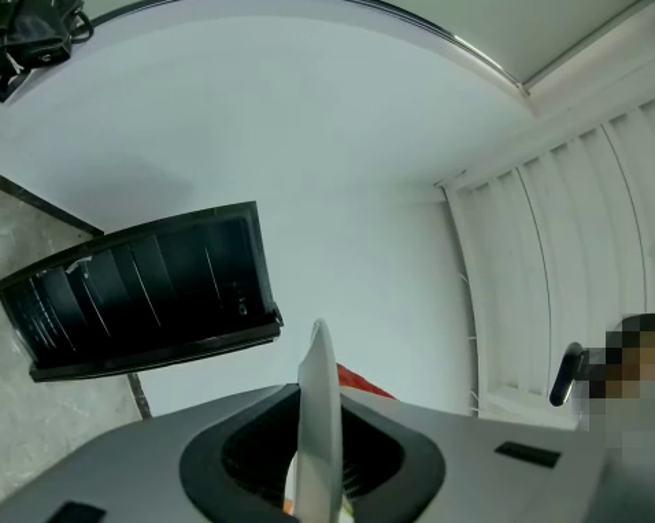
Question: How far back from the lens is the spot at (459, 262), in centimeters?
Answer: Roughly 172.2 centimeters

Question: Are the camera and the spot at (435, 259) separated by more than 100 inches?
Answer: No

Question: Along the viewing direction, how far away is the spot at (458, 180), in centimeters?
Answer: Roughly 159.7 centimeters

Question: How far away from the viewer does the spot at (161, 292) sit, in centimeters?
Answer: Roughly 65.7 centimeters

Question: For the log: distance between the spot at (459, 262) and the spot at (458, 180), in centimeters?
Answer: Roughly 70.9 centimeters

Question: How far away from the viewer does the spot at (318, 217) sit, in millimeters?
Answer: Roughly 1381 millimeters

